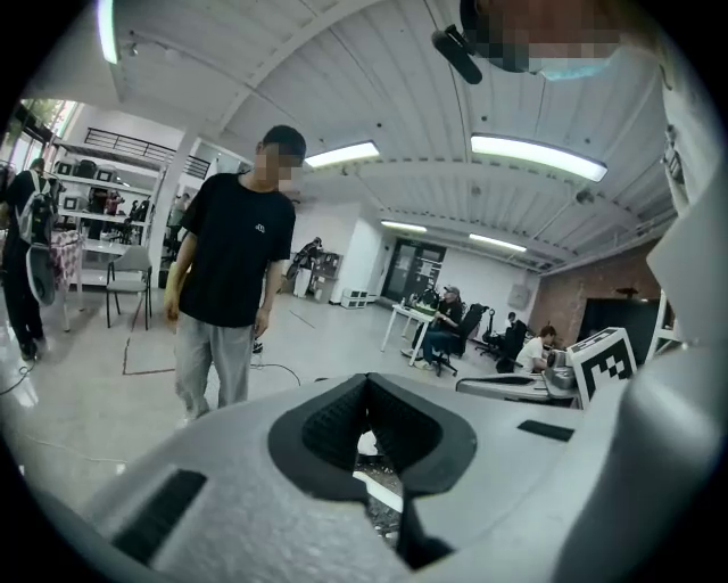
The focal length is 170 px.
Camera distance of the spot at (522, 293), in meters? 3.95 m
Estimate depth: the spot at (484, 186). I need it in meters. 2.04 m
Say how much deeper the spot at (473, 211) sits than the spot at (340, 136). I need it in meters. 0.94 m
